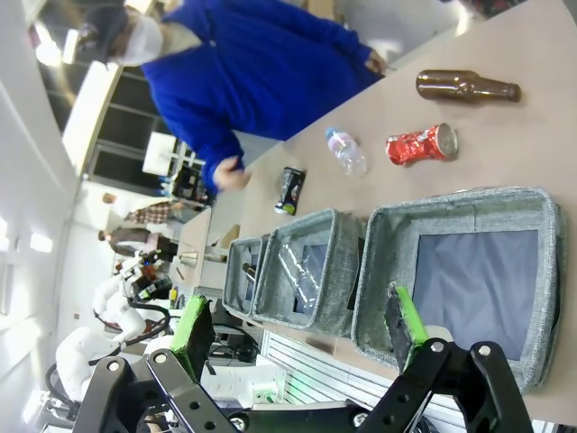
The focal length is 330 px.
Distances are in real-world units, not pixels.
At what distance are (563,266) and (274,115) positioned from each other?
33.16 inches

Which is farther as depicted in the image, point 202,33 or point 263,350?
point 263,350

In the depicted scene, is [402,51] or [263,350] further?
[402,51]

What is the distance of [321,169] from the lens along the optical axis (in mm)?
819

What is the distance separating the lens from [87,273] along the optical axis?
4793 millimetres

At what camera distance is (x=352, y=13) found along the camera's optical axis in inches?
89.58

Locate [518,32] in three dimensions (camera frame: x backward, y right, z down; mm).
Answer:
(-359, 358, -298)

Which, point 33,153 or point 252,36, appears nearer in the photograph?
point 252,36

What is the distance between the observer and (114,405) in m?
0.088

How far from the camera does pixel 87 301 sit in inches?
189.52

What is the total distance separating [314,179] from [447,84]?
457mm

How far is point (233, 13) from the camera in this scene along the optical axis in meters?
0.744

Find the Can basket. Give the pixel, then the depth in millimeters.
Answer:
(452,216), 433 millimeters

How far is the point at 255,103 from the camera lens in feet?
2.975

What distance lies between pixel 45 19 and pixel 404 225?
4.984 m

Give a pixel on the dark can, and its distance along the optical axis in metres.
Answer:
[290, 190], 0.885 metres

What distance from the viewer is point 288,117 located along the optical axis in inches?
38.06

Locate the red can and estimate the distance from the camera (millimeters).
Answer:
(422, 143), 475 millimeters

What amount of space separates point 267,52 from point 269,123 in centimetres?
22.5

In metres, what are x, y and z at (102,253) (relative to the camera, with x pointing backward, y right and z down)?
(-4.920, -3.144, 0.513)
